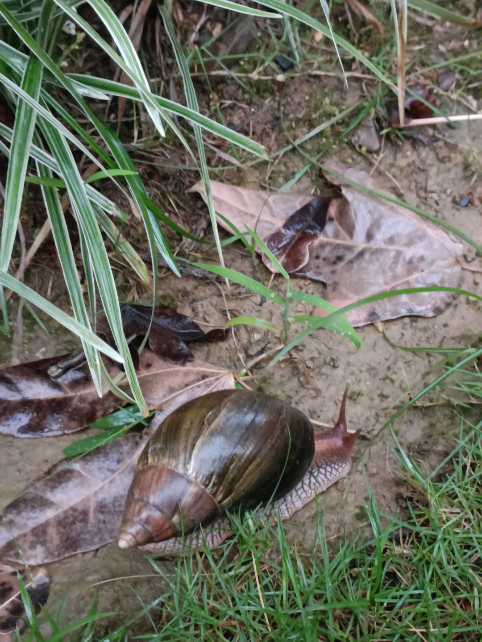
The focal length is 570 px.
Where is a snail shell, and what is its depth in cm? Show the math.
Pixel: (215, 463)
Edges: (122, 517), (301, 412)
Size in the image = sqrt((301 - 122)^2 + (517 - 412)^2) = 208 px
Real size: about 7.5 cm
Distance = focal length * real size / size in the image = 570 * 7.5 / 208 = 20.6 cm
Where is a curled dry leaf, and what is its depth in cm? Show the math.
Pixel: (351, 244)
Edges: (195, 187), (457, 285)
Size in the image = sqrt((457 - 195)^2 + (285 - 187)^2) = 280 px
Real size: about 11.6 cm
Distance = focal length * real size / size in the image = 570 * 11.6 / 280 = 23.6 cm
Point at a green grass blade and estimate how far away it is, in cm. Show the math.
Pixel: (93, 251)
Edges: (45, 123), (145, 411)
Size in the image = sqrt((145 - 45)^2 + (411 - 123)^2) = 305 px
Real size: about 10.1 cm
Distance = focal length * real size / size in the image = 570 * 10.1 / 305 = 18.9 cm
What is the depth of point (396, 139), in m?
0.25
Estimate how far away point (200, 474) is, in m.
0.20
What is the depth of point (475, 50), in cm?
25.2
